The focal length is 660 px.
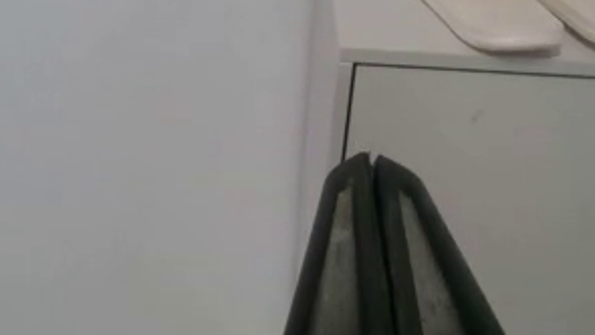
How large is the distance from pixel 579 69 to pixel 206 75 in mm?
307

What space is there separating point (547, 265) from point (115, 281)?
0.427 meters

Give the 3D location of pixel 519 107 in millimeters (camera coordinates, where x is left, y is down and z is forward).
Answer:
(-112, -30, 327)

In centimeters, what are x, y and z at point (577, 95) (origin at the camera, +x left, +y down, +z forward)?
(-14.1, -3.6, 32.6)

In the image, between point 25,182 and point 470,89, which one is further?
point 25,182

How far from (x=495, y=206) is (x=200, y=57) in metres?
0.276

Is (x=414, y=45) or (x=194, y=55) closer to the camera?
(x=414, y=45)

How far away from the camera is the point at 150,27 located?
51.7 centimetres

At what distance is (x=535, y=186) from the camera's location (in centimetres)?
35.6

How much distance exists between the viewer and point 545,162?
34.6 cm

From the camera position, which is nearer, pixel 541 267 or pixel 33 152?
pixel 541 267

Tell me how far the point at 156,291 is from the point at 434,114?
0.424 m

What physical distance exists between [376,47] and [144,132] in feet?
1.014

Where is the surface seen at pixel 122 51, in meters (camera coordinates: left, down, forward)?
(0.139, -0.091, 0.526)

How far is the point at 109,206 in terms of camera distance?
60.2cm

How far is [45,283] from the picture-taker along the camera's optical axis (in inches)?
25.52

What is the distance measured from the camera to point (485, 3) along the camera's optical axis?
0.339 m

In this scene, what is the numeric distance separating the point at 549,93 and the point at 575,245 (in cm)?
10.9

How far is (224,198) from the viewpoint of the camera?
602mm

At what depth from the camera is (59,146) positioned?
1.860 feet

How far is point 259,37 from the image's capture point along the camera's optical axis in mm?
524
